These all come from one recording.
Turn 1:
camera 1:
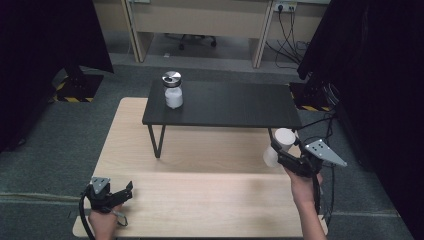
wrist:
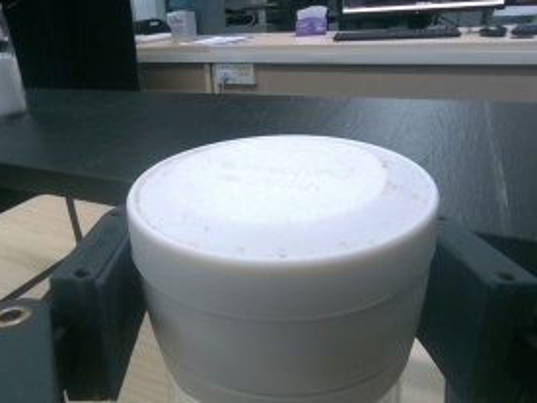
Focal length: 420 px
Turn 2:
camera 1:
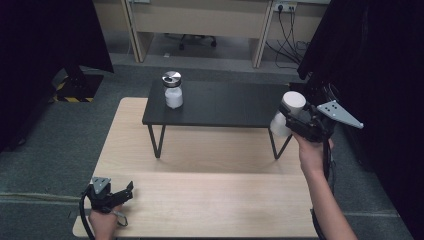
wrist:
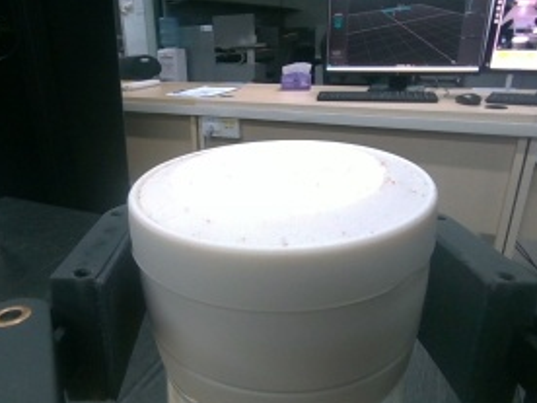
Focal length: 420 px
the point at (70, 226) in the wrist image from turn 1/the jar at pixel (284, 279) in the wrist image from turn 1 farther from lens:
The point at (70, 226) in the wrist image from turn 1.
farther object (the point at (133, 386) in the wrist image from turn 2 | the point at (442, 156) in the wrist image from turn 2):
The point at (442, 156) in the wrist image from turn 2.
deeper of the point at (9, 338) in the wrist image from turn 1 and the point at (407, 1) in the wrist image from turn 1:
The point at (407, 1) in the wrist image from turn 1.
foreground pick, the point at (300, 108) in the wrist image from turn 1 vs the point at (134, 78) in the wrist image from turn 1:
The point at (300, 108) in the wrist image from turn 1.
